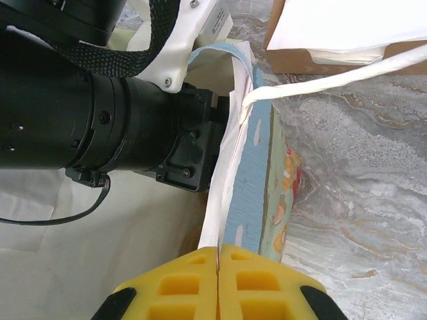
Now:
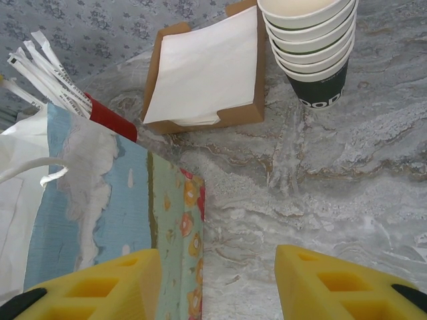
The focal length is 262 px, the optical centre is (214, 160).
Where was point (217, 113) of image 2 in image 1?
[387, 47]
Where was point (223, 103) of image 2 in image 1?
[400, 34]
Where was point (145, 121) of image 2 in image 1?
[269, 47]
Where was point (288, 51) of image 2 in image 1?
out of view
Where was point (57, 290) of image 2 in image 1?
on the gripper
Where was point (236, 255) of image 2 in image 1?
[374, 242]
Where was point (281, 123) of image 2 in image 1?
out of view
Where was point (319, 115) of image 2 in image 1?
out of view
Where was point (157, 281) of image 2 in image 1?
on the gripper
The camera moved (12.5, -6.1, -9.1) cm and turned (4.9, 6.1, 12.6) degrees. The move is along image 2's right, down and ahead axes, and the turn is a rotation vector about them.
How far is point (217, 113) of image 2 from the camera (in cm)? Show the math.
Same point in image 1: (387, 47)
Lens distortion: small
Without the rotation = (387, 47) rotated by (-4.9, -6.1, -12.6) degrees = (321, 49)
Parallax in x = 321 - 217 = 104 px
Pixels from centre = 321 - 214 = 107 px
Depth = (focal length * move right - pixels from centre * move ahead) / parallax = (262 * 12.5 - 107 * (-9.1)) / 104 = (3275 - (-973.7)) / 104 = 4248.7 / 104 = 40.9 cm
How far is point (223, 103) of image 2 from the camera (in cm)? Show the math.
Same point in image 1: (400, 34)
Lens distortion: small
Without the rotation = (400, 34) rotated by (-4.9, -6.1, -12.6) degrees = (329, 36)
Parallax in x = 329 - 223 = 106 px
Pixels from centre = 329 - 214 = 115 px
Depth = (focal length * move right - pixels from centre * move ahead) / parallax = (262 * 12.5 - 115 * (-9.1)) / 106 = (3275 - (-1046.5)) / 106 = 4321.5 / 106 = 40.8 cm
